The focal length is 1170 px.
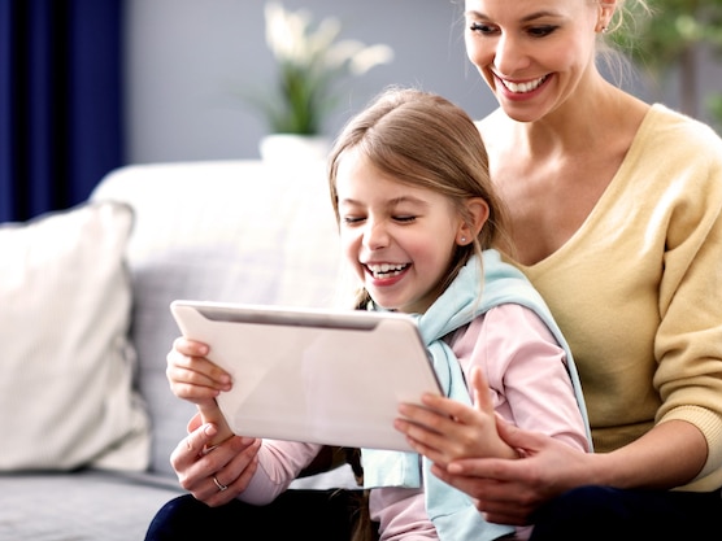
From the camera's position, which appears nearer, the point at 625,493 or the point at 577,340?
the point at 625,493

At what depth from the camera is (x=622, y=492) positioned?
1204 millimetres

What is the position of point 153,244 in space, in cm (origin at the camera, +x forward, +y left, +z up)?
(235, 42, 5)

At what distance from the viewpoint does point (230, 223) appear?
2291mm

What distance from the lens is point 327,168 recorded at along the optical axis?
5.04 feet

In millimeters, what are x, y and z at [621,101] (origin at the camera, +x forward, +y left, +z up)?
(1623, -359, 233)

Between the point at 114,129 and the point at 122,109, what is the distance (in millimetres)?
112

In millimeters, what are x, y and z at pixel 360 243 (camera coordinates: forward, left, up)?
(1421, 1, 33)

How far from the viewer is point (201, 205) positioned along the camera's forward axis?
2359mm

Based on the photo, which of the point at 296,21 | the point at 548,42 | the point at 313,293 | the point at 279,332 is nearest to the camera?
the point at 279,332

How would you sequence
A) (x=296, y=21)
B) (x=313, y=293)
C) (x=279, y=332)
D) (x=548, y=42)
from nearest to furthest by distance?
(x=279, y=332)
(x=548, y=42)
(x=313, y=293)
(x=296, y=21)

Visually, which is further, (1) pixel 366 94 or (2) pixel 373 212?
(1) pixel 366 94

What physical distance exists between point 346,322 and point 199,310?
18 cm

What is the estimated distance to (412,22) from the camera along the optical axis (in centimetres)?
422

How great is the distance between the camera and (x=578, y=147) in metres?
1.61

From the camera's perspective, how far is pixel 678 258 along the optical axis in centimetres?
146

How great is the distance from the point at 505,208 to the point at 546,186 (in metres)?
0.08

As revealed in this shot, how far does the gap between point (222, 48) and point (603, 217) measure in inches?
116

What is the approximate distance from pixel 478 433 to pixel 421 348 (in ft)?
0.35

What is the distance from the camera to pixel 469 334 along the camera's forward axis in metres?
1.40

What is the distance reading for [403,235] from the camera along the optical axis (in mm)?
1396

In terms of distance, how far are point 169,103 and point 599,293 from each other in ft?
10.0

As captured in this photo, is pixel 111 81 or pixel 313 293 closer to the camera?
pixel 313 293
